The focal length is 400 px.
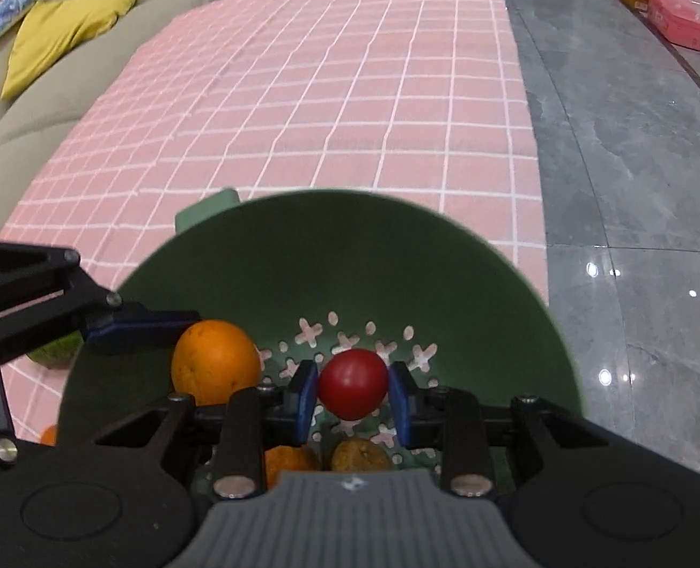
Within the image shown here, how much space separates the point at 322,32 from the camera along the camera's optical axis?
1.442 ft

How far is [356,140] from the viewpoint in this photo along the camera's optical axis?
0.30 meters

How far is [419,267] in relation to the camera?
0.543 ft

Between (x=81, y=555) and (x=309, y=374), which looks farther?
(x=309, y=374)

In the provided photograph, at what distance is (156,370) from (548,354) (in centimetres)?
16.9

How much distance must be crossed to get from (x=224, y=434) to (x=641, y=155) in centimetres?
103.8

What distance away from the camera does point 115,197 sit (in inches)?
13.46

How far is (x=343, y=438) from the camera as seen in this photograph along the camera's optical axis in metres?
0.19

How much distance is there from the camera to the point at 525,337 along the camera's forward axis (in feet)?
0.42

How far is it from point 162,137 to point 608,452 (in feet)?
1.46

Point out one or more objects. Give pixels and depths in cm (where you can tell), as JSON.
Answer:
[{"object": "large orange", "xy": [215, 364], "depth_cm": 15.8}, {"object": "green colander bowl", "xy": [360, 246], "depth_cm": 17.5}, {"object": "small red fruit", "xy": [352, 383], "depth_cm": 13.7}, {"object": "cloth", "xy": [306, 102], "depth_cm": 34.9}, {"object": "green fruit", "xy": [57, 351]}, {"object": "yellow cushion", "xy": [64, 33], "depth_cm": 78.2}]

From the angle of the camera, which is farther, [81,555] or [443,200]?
[443,200]

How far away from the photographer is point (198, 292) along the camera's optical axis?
181mm

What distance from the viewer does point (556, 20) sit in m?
1.15

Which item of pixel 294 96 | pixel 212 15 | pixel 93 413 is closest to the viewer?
pixel 93 413

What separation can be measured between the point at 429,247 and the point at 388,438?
3.69 inches

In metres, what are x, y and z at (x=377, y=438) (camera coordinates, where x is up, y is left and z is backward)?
(-0.074, -0.013, -0.184)

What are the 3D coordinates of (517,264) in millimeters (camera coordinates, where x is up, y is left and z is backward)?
(11, -96, -217)
